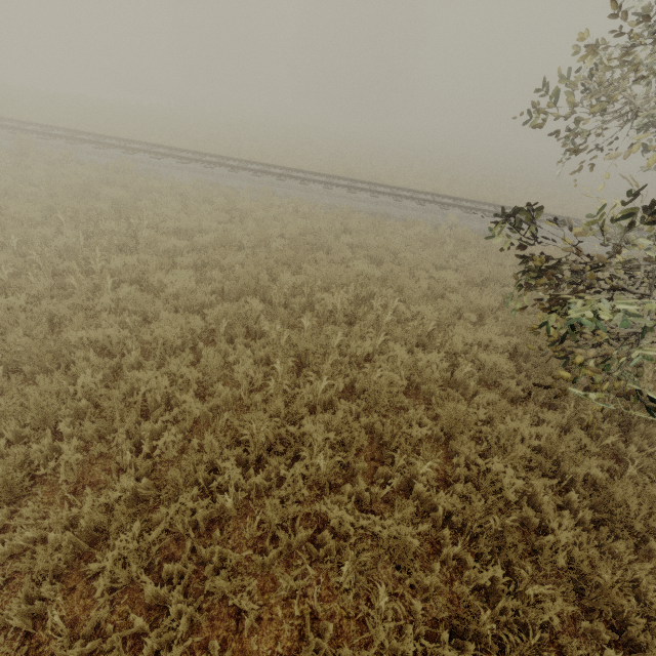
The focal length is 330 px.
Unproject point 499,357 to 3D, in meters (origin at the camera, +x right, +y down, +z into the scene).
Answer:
(3.65, 0.62, 6.97)

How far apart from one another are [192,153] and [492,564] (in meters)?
18.8

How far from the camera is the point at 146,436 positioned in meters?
4.36

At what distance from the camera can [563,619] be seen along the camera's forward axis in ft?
12.1

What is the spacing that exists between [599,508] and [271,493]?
14.9 feet

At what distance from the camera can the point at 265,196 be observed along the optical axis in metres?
12.8

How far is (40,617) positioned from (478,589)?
4499 millimetres

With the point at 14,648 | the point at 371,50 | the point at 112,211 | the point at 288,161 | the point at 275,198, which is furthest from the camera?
the point at 371,50

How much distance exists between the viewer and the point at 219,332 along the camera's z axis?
6.12 meters

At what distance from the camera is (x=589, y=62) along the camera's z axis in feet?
17.3

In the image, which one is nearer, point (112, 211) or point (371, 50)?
point (112, 211)

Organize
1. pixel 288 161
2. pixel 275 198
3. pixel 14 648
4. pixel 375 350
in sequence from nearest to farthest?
pixel 14 648, pixel 375 350, pixel 275 198, pixel 288 161

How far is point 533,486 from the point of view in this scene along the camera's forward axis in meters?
4.62

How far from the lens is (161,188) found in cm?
1181

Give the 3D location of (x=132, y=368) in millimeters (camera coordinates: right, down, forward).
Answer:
(-3263, 676, 5480)

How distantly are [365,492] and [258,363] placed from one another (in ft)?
9.61

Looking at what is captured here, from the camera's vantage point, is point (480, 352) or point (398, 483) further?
point (480, 352)

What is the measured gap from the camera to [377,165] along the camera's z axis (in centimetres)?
2269

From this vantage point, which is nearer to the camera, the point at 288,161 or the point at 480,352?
the point at 480,352

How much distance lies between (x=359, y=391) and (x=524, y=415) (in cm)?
298

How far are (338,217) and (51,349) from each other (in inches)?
387

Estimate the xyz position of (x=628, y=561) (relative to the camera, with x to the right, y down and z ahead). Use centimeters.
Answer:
(378, 293, 412)
